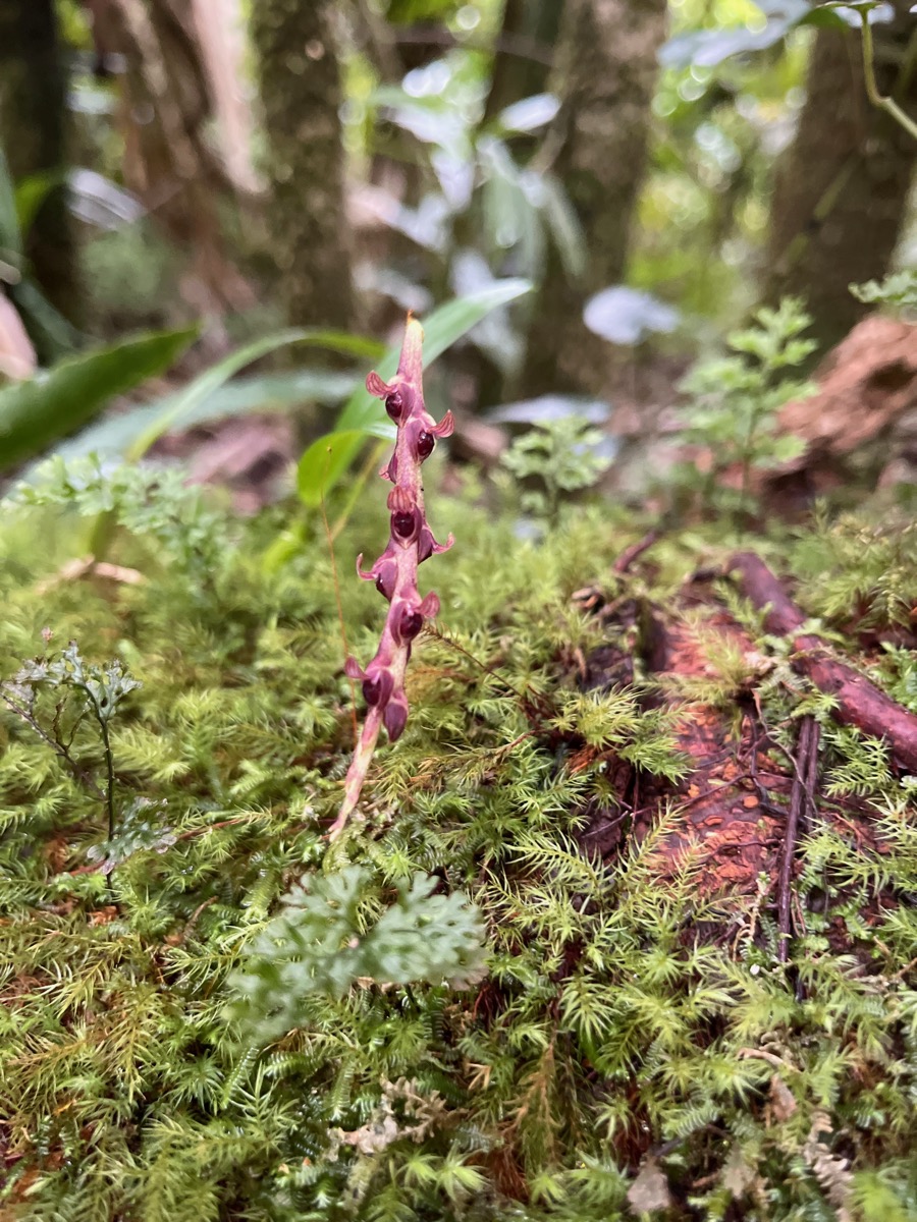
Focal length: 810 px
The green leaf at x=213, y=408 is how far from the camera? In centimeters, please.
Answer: 19.9
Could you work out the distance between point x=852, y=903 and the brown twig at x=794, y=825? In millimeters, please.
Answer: 11
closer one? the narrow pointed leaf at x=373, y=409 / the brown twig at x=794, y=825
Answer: brown twig
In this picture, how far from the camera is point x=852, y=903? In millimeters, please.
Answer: 103
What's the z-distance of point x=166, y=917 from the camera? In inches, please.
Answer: 4.3
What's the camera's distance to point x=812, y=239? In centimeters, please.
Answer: 21.8
